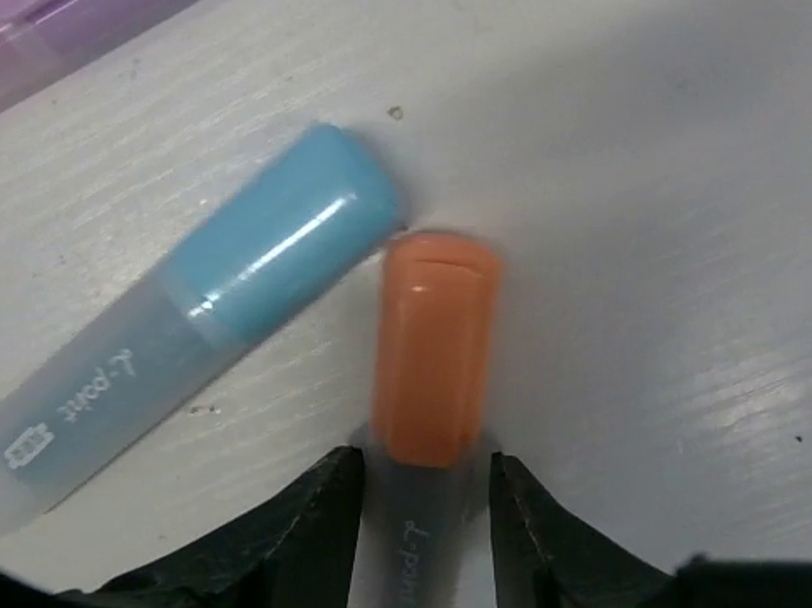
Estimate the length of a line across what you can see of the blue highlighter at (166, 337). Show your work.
Real span ≈ 2.5 cm
Edges: (126, 292), (206, 383)
Span in pixels = √((206 − 126)² + (383 − 292)²) = 121 px
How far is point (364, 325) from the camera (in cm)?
14.3
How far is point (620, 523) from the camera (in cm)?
15.6
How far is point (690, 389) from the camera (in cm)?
14.7
